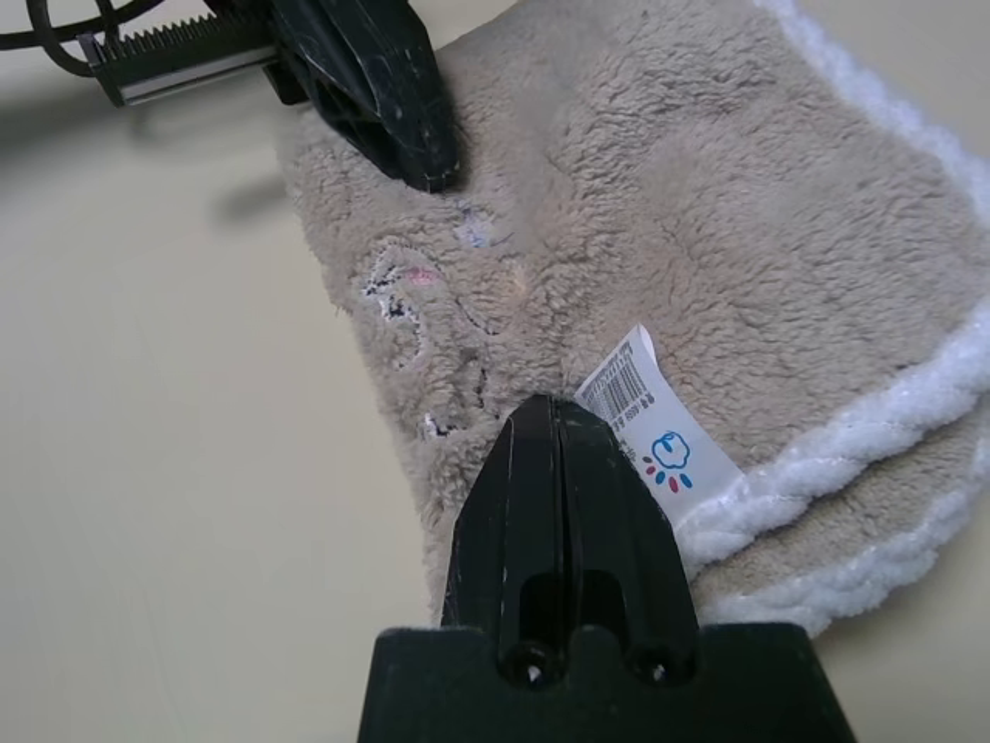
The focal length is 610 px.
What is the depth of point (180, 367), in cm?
15.3
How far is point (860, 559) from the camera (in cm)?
9.5
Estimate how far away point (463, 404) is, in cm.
12.2
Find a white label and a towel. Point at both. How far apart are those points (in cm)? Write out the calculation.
White label: pixel (682, 465), depth ≈ 10.5 cm
Towel: pixel (689, 169), depth ≈ 13.0 cm
Gap across the image ≈ 6.1 cm
Depth gap = 13.0 - 10.5 = 2.5 cm
Straight-line distance = sqrt(gap across the image^2 + depth gap^2) = sqrt(6.1^2 + 2.5^2) = 6.6 cm
